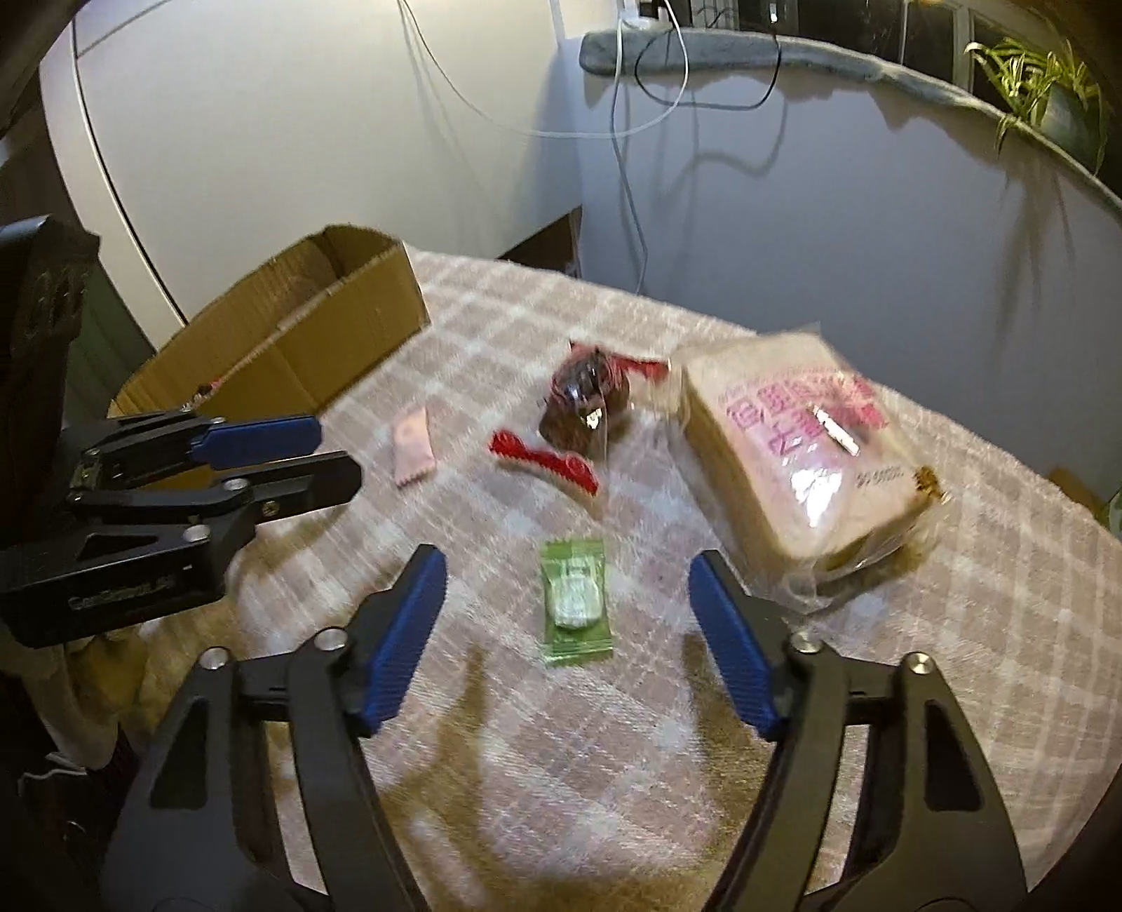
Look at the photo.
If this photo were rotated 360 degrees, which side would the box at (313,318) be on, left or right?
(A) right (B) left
(B) left
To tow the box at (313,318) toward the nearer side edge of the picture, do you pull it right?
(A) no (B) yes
(A) no
